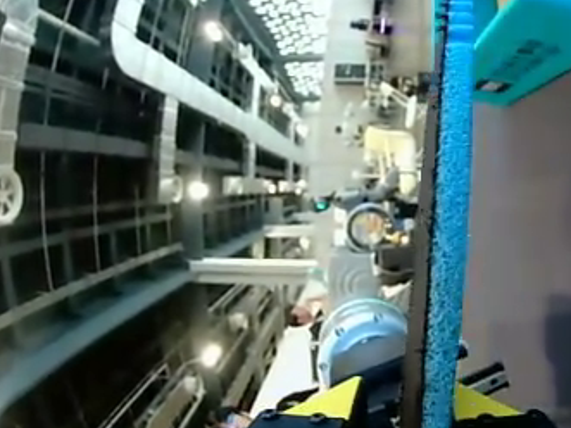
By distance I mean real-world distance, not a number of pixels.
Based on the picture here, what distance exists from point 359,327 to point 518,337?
404 mm

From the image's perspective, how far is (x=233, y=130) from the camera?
7959 millimetres

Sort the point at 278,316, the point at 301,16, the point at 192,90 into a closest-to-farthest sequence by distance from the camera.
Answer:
the point at 192,90 < the point at 301,16 < the point at 278,316

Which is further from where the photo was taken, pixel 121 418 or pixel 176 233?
pixel 176 233

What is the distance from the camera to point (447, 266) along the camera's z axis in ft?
0.196

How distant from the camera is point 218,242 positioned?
7966 millimetres

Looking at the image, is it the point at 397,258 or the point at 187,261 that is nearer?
the point at 397,258

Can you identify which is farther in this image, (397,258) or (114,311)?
(114,311)

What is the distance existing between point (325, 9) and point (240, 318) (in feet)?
22.593

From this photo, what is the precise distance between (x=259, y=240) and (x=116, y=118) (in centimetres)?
414.2

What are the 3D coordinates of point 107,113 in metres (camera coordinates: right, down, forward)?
(-2.902, -1.565, 5.102)

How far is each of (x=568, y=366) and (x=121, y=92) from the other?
6.305 metres

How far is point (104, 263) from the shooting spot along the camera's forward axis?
5.433m

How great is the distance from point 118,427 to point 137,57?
5677 millimetres

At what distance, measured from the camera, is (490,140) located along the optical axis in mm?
640

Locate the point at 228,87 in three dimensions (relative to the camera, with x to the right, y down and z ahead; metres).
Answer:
(-1.407, -2.782, 7.769)

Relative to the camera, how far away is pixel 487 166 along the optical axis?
0.667 metres

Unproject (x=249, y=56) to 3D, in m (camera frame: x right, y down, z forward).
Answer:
(-1.043, -3.598, 7.898)

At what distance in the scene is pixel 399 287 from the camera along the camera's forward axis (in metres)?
2.717

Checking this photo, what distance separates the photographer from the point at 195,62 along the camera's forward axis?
6.986 meters

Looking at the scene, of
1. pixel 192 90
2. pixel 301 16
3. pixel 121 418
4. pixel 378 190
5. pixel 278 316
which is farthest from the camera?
pixel 278 316

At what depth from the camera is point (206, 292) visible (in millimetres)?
7665

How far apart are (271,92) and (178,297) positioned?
190.84 inches
